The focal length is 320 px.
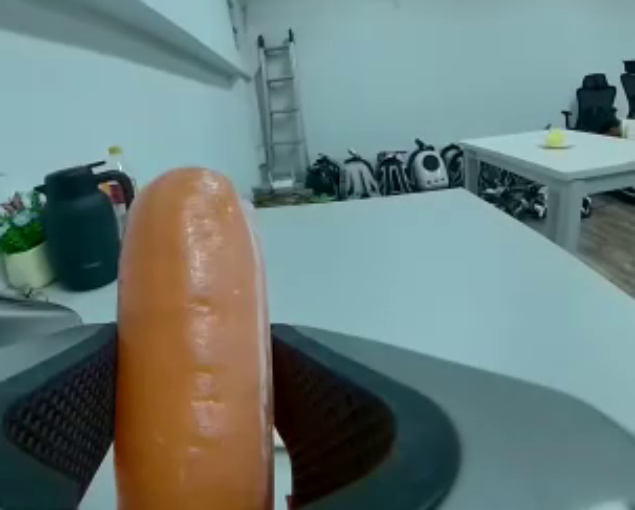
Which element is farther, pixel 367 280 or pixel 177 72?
pixel 177 72

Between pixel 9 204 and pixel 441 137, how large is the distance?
3.793 meters

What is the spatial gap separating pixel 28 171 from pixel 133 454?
0.735 m

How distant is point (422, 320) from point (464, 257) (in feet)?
0.592

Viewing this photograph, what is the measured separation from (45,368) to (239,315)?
5.5cm

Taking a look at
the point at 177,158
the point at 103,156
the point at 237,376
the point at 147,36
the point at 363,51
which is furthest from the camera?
the point at 363,51

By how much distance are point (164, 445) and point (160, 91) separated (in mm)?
1468

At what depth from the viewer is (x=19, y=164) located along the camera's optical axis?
459 mm

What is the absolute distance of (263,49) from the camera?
9.882 feet

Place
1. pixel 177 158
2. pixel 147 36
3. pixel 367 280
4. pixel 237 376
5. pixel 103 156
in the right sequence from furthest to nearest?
pixel 177 158 → pixel 147 36 → pixel 103 156 → pixel 367 280 → pixel 237 376

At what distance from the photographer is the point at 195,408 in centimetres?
8.2

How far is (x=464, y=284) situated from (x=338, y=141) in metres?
3.233

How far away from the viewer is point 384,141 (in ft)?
11.309

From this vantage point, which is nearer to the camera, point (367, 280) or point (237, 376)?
point (237, 376)

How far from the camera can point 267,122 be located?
10.922ft

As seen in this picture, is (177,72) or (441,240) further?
(177,72)

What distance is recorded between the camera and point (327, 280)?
506 millimetres

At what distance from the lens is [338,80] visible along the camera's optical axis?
320.8 cm

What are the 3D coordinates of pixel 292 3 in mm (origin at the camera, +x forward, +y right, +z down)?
(2867, -86, -2739)

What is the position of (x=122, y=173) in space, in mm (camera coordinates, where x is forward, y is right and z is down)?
(491, -351, -138)

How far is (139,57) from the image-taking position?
37.60 inches

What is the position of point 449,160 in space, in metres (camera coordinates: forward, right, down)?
(3.244, 1.374, -0.878)

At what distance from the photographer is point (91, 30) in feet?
2.084
